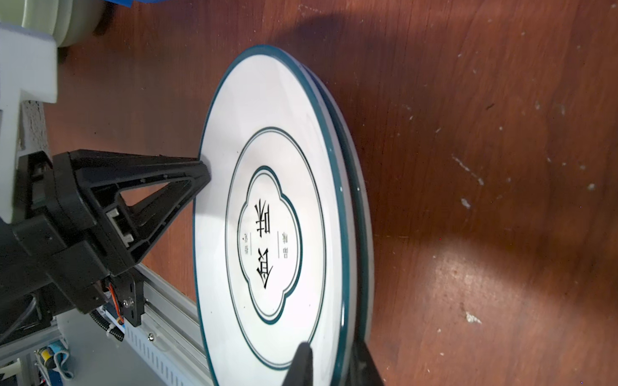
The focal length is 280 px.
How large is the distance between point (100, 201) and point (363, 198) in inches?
6.87

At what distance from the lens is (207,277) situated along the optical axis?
0.227 m

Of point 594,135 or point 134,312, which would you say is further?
point 134,312

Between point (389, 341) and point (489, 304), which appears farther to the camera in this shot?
point (389, 341)

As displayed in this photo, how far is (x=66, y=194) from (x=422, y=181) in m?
0.191

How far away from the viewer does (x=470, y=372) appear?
0.466ft

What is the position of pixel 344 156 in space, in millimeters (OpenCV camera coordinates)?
(12, -12, 97)

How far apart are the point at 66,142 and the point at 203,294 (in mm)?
416

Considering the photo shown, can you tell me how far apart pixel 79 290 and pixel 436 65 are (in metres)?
0.236

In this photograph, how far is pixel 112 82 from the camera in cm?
35.1

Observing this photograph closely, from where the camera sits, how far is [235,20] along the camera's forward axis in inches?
8.47

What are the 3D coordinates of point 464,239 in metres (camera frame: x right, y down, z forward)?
(0.078, 0.022, 0.136)

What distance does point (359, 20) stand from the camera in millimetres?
156

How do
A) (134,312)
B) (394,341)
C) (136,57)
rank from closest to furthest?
(394,341) → (136,57) → (134,312)

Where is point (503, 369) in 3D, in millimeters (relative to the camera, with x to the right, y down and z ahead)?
(96, 82, 132)

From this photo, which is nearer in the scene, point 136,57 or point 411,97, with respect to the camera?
point 411,97

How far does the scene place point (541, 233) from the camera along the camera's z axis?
116mm

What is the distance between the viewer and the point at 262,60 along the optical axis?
14.5 centimetres

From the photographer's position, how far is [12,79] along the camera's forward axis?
150 mm

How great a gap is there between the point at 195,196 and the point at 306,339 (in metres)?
0.137

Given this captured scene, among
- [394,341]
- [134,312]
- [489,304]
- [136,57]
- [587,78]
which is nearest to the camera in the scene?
[587,78]

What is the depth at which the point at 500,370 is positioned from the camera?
0.133m

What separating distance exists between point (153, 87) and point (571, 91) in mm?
327
